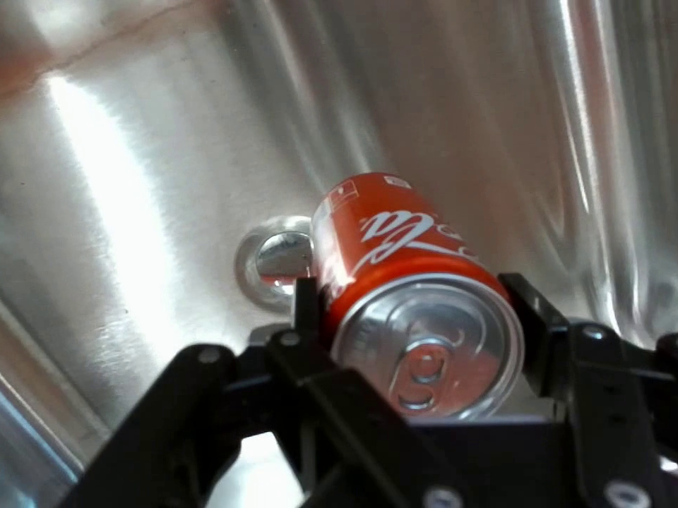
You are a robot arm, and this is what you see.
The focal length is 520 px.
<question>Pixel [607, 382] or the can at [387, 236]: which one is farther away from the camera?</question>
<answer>the can at [387, 236]</answer>
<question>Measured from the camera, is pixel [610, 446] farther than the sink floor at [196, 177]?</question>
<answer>nope</answer>
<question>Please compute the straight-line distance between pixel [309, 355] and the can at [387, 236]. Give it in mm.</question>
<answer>~51 mm</answer>
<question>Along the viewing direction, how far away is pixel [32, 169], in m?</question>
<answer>~0.262 m</answer>
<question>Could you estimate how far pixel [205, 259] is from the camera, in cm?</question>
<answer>~29.5 cm</answer>
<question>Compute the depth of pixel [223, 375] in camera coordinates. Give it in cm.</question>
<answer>~11.0 cm</answer>
